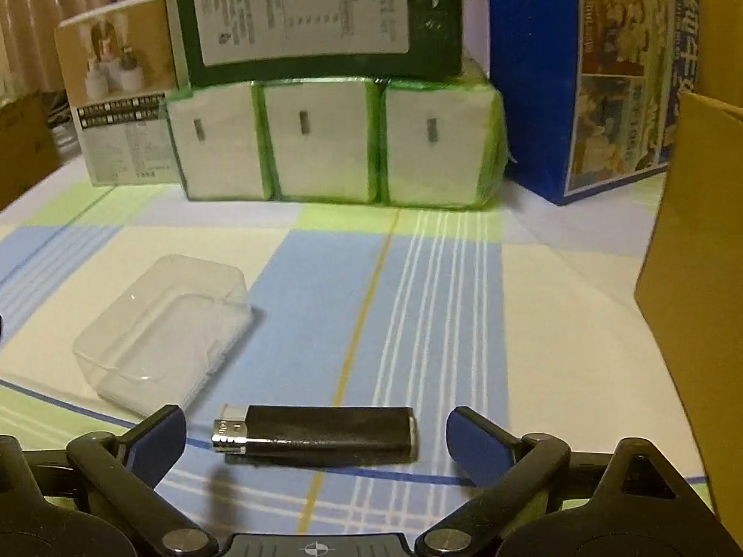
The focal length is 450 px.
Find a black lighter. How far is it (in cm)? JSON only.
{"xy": [317, 435], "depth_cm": 16.9}
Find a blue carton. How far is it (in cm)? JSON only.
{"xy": [586, 52], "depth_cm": 24.0}
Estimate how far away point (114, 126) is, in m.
0.375
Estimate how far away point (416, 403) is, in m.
0.189
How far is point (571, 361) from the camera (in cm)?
19.5
